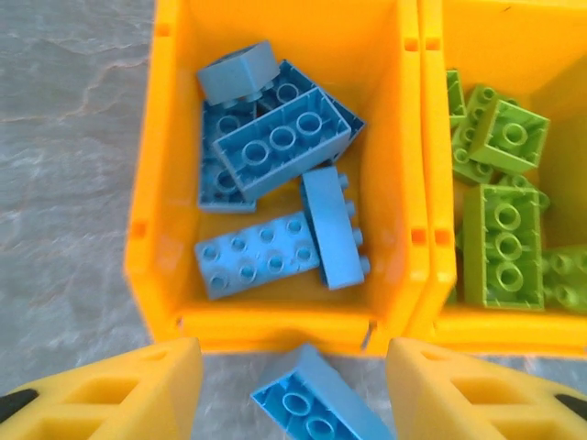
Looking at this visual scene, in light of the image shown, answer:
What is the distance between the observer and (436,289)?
14.8 cm

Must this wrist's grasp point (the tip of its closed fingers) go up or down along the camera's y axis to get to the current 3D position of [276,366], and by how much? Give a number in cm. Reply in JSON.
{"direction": "down", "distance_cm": 4.0}

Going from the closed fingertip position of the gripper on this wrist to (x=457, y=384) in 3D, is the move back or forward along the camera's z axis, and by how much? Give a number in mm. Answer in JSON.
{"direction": "back", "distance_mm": 24}

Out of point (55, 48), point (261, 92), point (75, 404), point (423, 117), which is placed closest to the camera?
point (75, 404)

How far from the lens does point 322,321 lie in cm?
17.1

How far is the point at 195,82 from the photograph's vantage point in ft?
0.621

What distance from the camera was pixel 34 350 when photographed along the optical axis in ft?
0.673

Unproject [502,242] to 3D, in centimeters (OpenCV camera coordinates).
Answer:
(11.5, 1.2, 19.3)

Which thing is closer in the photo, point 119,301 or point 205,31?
point 205,31

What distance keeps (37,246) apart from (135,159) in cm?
7.8

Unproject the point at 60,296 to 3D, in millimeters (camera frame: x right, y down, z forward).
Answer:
(-135, 45, 211)

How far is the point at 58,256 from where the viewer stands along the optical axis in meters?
0.215

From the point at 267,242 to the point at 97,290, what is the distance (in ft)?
0.352

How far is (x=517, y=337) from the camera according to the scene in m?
0.179

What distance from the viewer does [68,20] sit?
0.791 feet

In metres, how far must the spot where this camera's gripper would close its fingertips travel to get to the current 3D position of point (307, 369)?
0.077

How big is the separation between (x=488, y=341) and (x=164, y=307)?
15.8 cm

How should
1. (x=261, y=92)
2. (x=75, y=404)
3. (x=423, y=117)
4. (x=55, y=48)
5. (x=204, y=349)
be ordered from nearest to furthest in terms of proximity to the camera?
(x=75, y=404) < (x=423, y=117) < (x=204, y=349) < (x=261, y=92) < (x=55, y=48)

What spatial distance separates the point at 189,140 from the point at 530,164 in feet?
0.614

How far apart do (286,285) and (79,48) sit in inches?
8.19

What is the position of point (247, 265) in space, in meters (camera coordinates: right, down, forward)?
(-0.022, 0.024, 0.192)

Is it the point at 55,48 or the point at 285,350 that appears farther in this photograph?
the point at 55,48

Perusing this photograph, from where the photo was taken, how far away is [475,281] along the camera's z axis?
0.188 m

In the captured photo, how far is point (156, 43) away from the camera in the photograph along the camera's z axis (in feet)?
0.511

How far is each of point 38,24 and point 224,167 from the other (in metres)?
0.169

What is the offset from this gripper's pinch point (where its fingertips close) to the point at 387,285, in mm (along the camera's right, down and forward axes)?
(44, -5, 72)

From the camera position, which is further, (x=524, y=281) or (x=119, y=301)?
(x=119, y=301)
